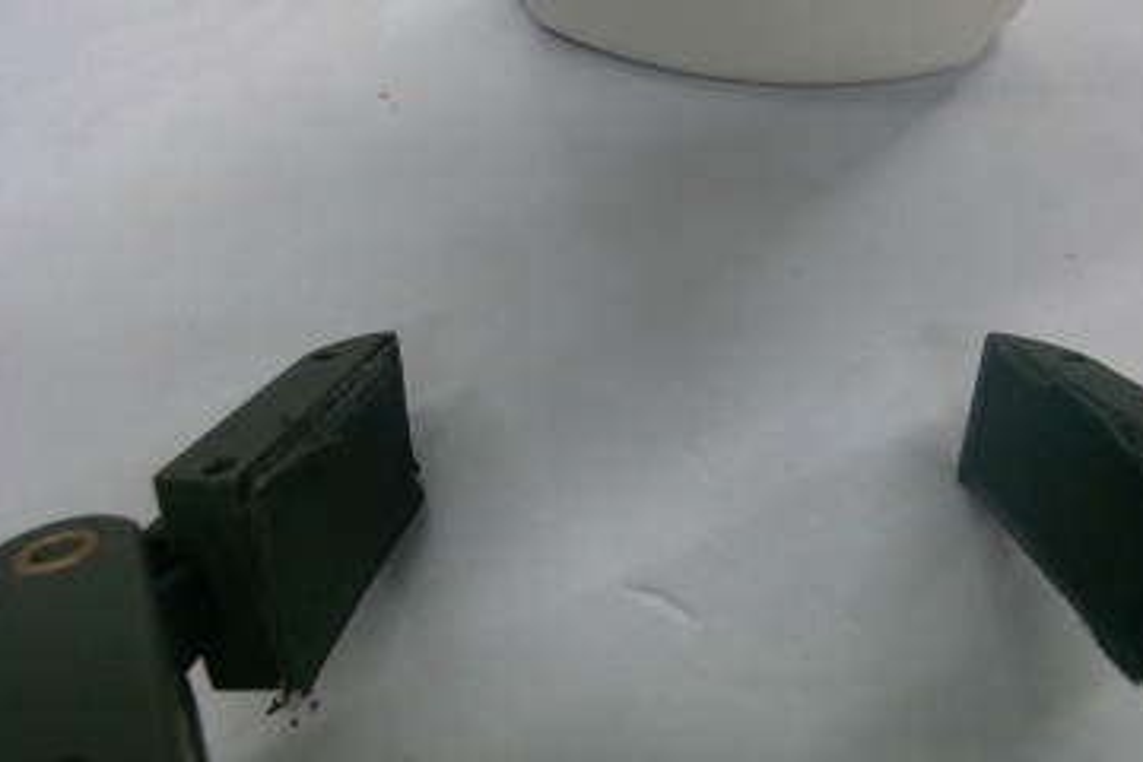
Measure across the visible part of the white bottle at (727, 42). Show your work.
Actual span ≈ 8.1 cm
Endpoints: (579, 42), (989, 42)
Span in the image = 989 − 579 = 410 px
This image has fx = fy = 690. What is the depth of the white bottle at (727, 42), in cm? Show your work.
Distance = focal length × actual span / span in the image = 690 × 8.1 / 410 = 13.6 cm
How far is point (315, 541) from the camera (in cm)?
6.9
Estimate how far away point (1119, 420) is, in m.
0.067
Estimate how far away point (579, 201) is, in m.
0.122
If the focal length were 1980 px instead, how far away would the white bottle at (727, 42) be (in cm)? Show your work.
Distance = focal length × actual span / span in the image = 1980 × 8.1 / 410 = 39.1 cm
